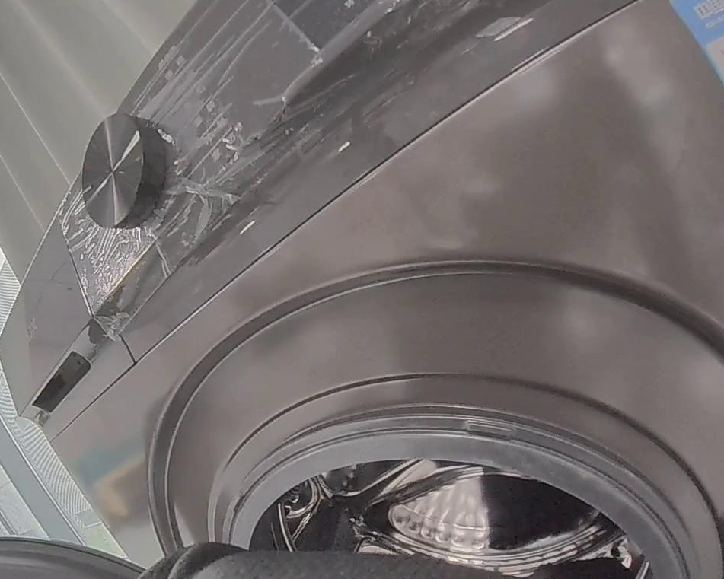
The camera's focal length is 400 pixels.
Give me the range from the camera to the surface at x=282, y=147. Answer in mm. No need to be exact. Maybe 161 mm.
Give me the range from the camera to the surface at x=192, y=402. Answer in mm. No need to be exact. Maybe 219 mm.
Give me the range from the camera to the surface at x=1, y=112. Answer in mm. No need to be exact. Maybe 850 mm.
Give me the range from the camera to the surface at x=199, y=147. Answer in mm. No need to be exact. Maybe 168 mm.
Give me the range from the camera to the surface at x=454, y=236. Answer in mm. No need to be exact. Maybe 157 mm.
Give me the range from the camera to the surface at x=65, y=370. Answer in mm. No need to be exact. Maybe 234 mm.
